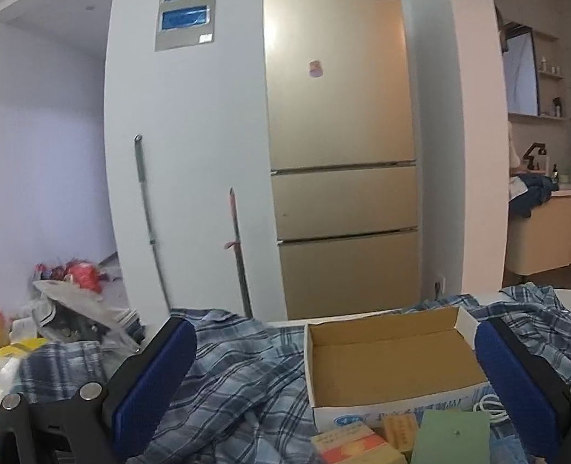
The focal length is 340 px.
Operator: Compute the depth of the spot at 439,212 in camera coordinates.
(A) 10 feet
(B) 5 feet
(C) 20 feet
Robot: (B)
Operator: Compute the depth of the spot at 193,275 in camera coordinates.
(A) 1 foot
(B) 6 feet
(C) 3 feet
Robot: (B)
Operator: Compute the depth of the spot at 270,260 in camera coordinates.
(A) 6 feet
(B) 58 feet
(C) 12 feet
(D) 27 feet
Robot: (A)
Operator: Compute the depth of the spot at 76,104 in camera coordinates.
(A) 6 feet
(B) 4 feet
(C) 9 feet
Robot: (C)
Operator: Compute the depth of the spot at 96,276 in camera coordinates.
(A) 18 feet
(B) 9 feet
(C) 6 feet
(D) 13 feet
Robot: (B)
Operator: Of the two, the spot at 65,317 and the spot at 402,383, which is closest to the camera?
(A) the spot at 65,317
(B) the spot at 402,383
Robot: (B)
